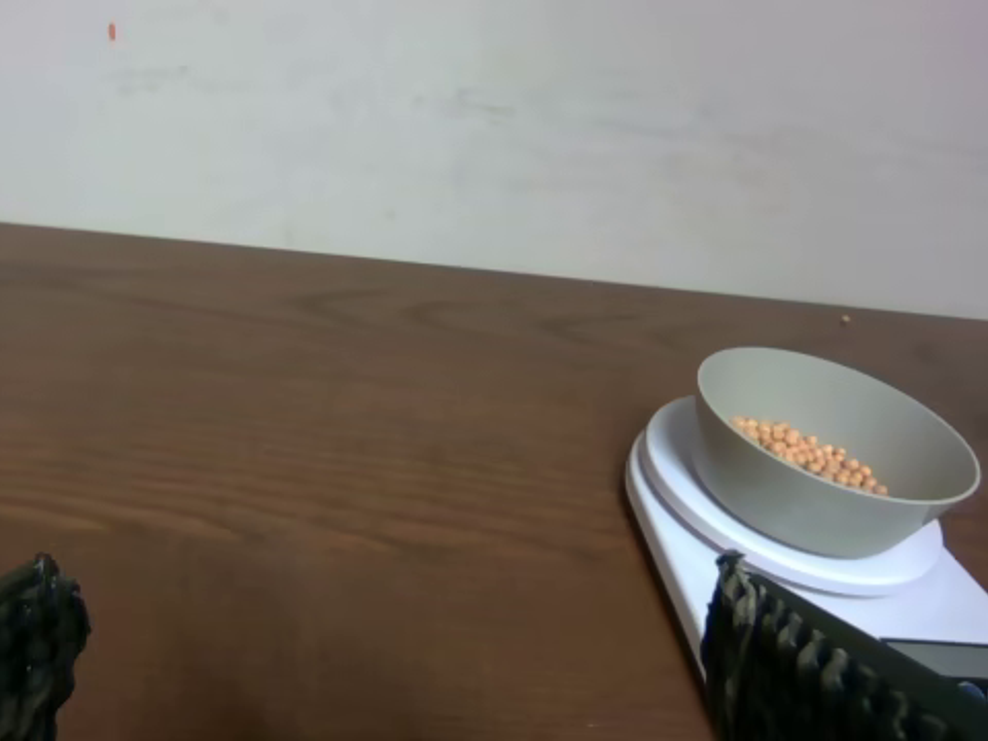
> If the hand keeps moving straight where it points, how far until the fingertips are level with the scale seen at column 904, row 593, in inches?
about 6.1in
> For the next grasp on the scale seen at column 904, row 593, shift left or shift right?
right
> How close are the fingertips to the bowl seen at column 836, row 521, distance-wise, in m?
about 0.254m
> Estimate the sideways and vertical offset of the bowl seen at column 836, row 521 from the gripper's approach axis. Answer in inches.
right by 7.0in, down by 4.1in
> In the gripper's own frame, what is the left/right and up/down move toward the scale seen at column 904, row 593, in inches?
right by 9.0in, down by 6.0in
